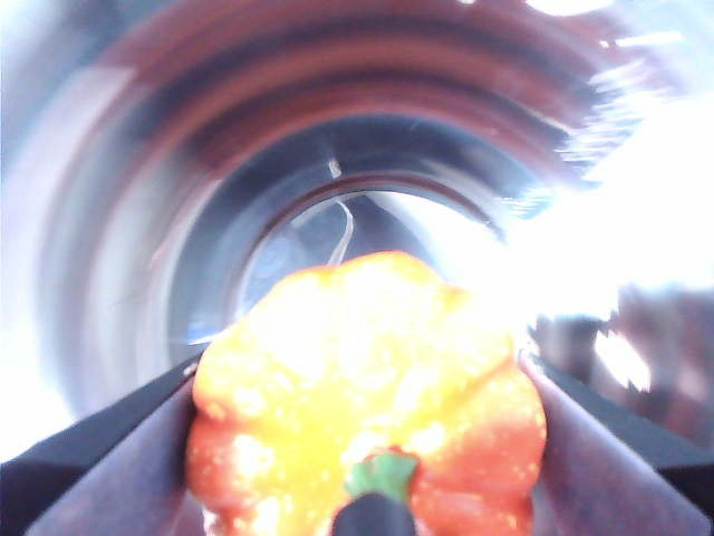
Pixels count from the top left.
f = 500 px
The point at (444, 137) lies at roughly 0.205 metres from the camera.
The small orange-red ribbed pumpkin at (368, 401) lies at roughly 0.100 metres from the camera.
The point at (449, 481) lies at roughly 0.097 metres from the camera.
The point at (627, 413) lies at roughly 0.098 metres from the camera.
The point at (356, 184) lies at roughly 0.230 metres from the camera.
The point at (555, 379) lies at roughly 0.115 metres from the camera.
